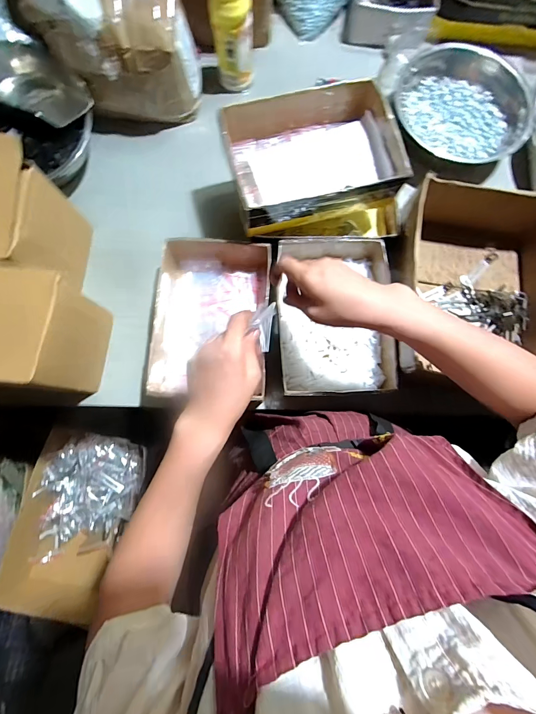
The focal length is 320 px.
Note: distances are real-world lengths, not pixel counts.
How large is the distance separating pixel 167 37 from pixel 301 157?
26.4 centimetres

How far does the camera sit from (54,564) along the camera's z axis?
71.0 cm

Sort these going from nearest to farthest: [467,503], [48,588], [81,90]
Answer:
[467,503]
[81,90]
[48,588]

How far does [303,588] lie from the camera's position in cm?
20.6

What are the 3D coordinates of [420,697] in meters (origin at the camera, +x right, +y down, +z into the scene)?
(0.074, 0.164, 0.159)

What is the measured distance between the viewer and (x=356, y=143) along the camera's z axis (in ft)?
1.68

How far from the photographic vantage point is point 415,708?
6.32 inches

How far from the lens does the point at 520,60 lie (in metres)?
0.65

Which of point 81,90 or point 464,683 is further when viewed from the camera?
point 81,90

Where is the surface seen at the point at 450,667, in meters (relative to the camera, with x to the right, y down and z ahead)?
(0.089, 0.152, 0.160)

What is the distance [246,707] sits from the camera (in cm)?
17.5

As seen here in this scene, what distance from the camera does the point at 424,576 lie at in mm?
191

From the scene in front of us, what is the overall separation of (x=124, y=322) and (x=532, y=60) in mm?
980

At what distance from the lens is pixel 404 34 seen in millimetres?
588

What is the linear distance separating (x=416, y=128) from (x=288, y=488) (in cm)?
68.0

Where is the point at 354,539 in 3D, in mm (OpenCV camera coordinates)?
(59, 124, 220)

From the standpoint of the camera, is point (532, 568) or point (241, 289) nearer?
point (532, 568)

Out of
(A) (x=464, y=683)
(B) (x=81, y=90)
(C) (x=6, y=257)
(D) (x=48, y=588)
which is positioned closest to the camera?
(A) (x=464, y=683)

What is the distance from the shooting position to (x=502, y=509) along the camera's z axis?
233 millimetres

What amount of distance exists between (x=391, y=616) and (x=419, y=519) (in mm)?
65

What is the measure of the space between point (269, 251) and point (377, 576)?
1.441 ft

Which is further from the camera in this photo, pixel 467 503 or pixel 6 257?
pixel 6 257

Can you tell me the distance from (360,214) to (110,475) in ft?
2.46
